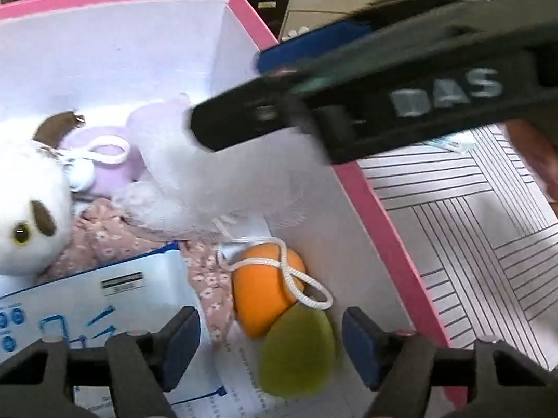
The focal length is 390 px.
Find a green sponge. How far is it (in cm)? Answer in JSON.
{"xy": [299, 348], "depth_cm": 19.2}
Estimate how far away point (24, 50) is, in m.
0.205
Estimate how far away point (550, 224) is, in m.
0.361
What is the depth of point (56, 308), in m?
0.167
